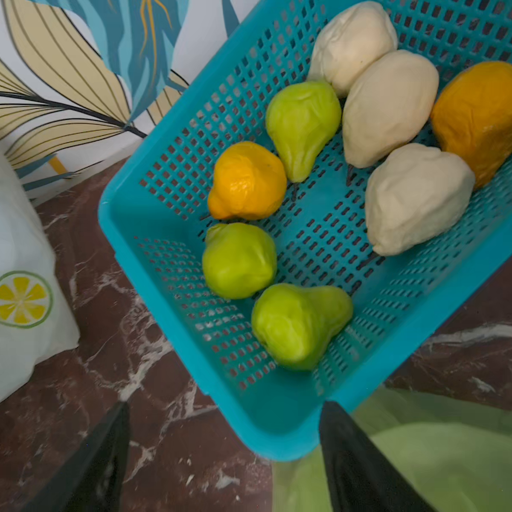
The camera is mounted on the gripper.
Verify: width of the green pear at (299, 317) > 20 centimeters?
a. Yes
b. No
b

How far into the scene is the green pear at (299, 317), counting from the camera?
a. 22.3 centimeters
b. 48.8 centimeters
a

